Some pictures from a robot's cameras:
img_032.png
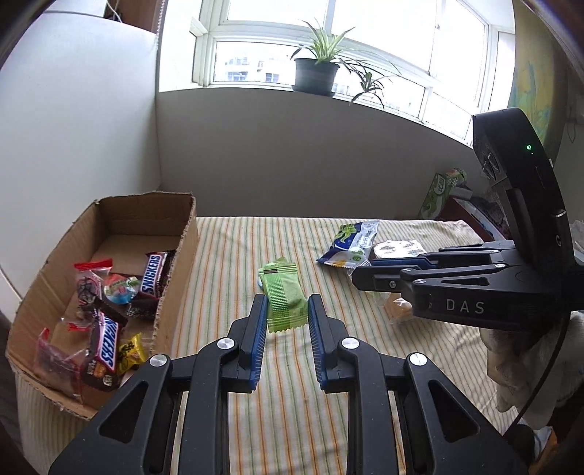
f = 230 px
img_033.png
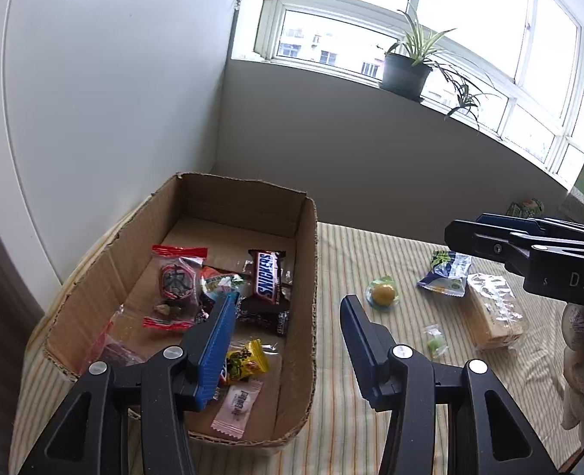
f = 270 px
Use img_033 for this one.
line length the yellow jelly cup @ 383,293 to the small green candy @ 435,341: 0.078 meters.
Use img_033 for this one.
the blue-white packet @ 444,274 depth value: 0.295 meters.
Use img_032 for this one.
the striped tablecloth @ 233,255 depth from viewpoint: 0.272 meters.
